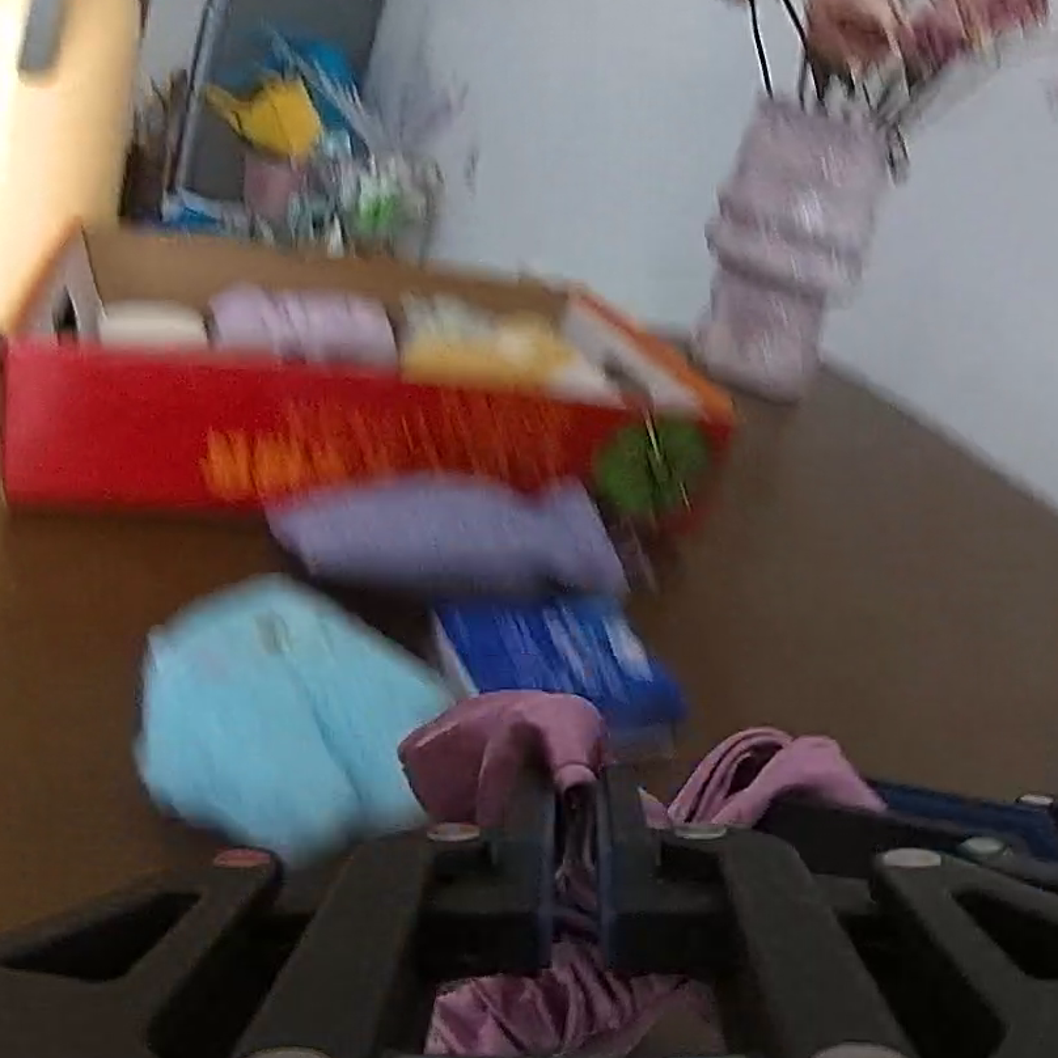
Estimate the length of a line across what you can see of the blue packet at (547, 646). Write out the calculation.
Physical size ≈ 8.7 cm
Edge pixels: (437, 604), (682, 698)
Apparent size = √((682 − 437)² + (698 − 604)²) = 262 px
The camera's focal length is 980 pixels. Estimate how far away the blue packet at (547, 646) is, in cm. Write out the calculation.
Distance = focal length × physical size / apparent size = 980 × 8.7 / 262 = 32.5 cm
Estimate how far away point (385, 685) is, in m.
0.27
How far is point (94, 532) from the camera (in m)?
0.35
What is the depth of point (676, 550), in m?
0.47
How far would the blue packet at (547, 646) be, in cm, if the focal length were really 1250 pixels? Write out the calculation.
Distance = focal length × physical size / apparent size = 1250 × 8.7 / 262 = 41.5 cm
